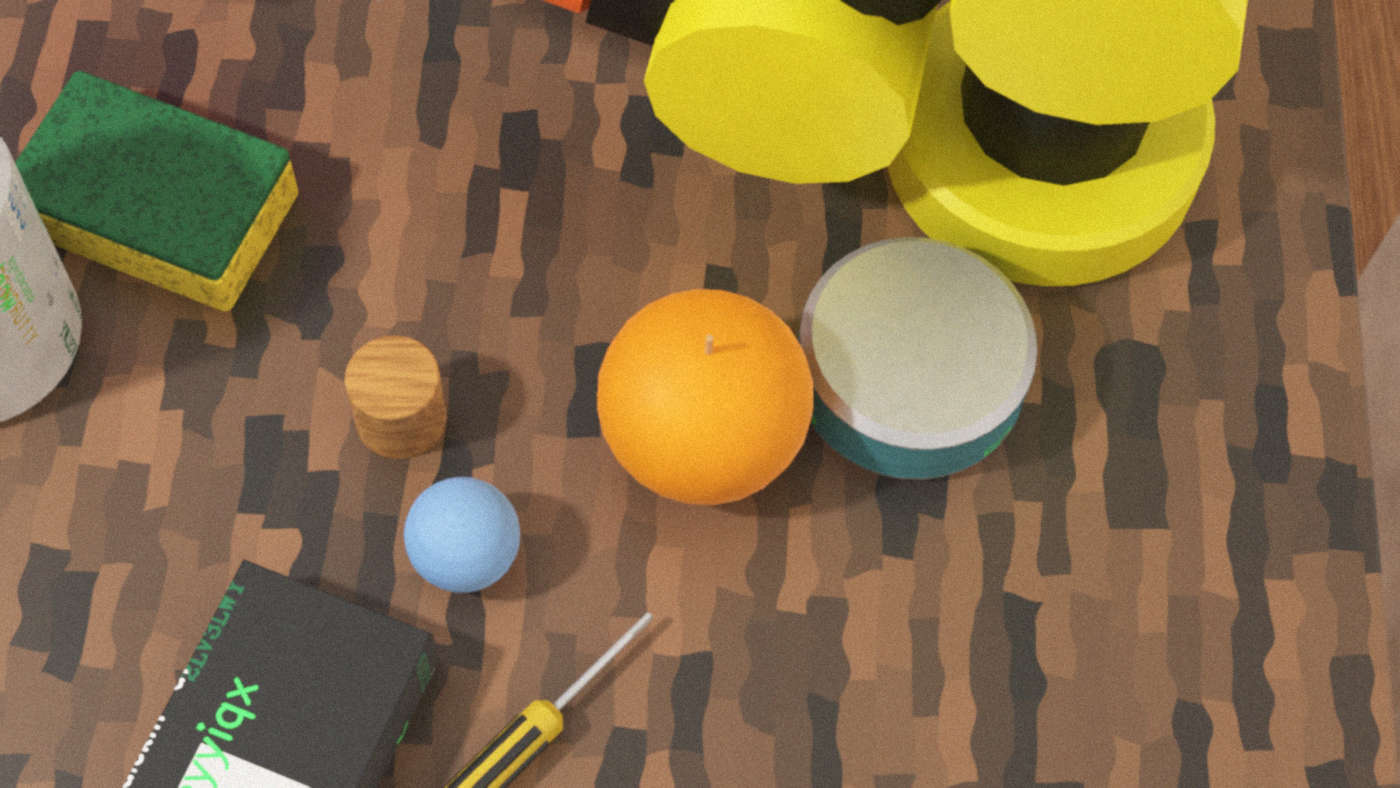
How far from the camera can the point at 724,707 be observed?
75.6cm

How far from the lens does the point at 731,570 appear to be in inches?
30.63

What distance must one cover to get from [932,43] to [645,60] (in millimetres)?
115

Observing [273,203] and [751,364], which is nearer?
[751,364]

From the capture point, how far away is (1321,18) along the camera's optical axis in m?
0.890

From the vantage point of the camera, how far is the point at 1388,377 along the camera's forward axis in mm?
1219

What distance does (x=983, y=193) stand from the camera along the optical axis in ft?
2.652

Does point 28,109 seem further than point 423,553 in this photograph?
Yes

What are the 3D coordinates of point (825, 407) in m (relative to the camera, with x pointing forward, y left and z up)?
(0.776, -0.044, -0.005)

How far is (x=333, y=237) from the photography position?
2.729ft

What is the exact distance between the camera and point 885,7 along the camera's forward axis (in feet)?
2.379

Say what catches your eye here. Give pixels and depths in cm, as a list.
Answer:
- ball [462,534]: 74.0 cm
- can [916,357]: 77.8 cm

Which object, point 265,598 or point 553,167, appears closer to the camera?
point 265,598

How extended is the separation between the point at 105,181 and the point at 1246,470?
43.0 cm

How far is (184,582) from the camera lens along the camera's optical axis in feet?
2.525

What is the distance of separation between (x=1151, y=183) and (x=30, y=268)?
0.401 meters

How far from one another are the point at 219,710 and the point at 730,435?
0.626 feet

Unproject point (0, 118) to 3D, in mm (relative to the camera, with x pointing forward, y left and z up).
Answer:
(850, 271, 107)
